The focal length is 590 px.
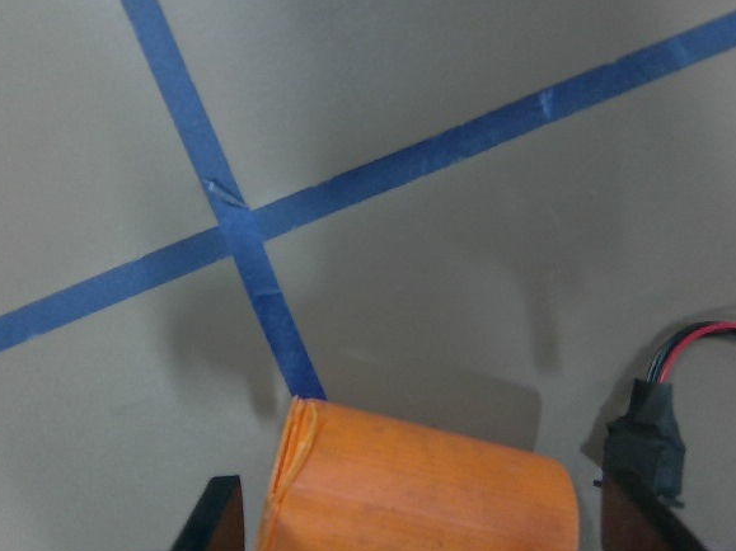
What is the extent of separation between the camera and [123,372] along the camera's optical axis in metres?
0.185

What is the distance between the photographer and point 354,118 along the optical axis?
0.581ft

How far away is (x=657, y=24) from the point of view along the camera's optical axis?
0.175 meters

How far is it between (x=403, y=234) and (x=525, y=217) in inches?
1.51

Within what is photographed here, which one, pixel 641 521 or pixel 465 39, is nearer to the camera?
pixel 641 521

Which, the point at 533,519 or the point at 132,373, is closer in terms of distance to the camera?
the point at 533,519

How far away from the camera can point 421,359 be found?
0.616 feet

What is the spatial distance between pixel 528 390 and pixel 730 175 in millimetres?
92

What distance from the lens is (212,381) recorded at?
18.7 centimetres

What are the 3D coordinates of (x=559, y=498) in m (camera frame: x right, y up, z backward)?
(0.052, -0.060, -0.159)

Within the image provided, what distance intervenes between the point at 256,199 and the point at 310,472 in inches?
3.22

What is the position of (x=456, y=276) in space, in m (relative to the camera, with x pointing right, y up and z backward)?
(0.028, 0.000, -0.184)

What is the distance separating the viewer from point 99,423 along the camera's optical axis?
187mm

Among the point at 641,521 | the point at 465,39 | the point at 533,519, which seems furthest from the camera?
the point at 465,39

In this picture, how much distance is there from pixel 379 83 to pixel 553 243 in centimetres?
7.3

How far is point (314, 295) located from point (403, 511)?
0.069m

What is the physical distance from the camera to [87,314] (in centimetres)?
18.3

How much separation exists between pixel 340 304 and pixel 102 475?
94 millimetres

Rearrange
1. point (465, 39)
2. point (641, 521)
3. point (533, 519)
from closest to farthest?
point (641, 521), point (533, 519), point (465, 39)

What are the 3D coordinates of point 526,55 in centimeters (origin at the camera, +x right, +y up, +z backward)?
(4.8, 6.6, -17.6)

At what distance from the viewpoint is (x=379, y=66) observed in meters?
0.175

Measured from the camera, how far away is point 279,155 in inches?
7.01
